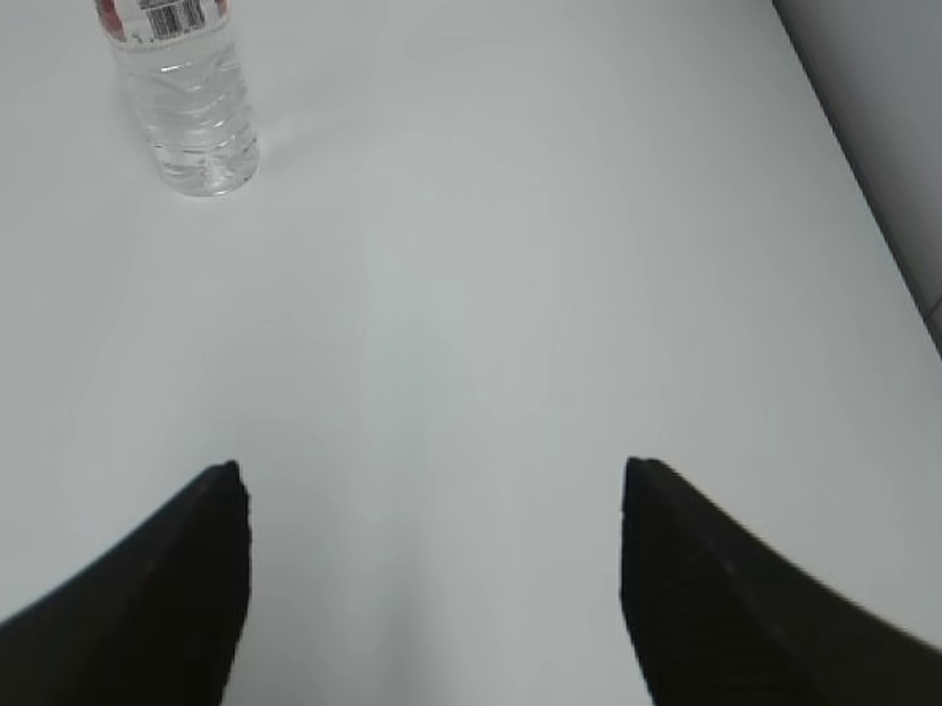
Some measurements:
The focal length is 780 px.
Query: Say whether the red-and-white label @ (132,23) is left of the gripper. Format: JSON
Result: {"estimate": true}
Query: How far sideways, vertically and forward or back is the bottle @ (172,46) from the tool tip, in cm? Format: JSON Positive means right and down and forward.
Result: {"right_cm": -12.1, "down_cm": -5.1, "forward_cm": 31.0}
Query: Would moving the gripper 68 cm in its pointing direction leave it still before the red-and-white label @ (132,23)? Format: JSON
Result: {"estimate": false}
